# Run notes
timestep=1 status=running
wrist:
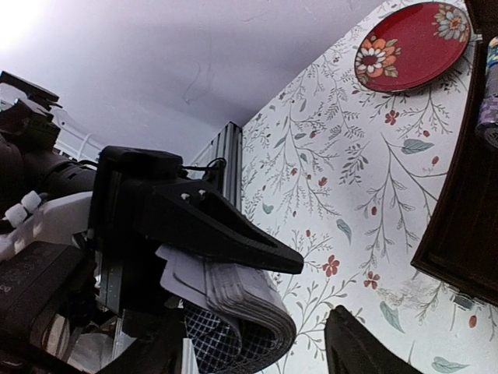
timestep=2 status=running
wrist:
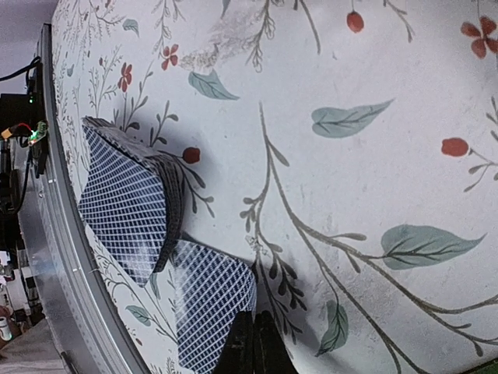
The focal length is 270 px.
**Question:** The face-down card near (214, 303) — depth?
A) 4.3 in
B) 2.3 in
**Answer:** A) 4.3 in

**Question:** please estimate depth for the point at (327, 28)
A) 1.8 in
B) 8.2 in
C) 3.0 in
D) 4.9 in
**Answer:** C) 3.0 in

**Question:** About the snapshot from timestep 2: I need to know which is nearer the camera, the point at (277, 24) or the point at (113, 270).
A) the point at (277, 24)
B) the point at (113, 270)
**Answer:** A) the point at (277, 24)

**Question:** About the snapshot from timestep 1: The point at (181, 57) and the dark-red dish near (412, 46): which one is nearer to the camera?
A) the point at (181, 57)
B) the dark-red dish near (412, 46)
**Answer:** B) the dark-red dish near (412, 46)

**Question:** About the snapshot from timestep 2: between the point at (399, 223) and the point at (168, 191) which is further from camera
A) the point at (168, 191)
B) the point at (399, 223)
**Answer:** A) the point at (168, 191)

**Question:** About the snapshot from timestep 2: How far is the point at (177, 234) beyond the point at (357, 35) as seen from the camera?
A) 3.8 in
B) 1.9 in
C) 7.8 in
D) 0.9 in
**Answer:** B) 1.9 in

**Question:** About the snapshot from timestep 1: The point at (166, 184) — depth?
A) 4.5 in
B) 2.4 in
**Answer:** A) 4.5 in

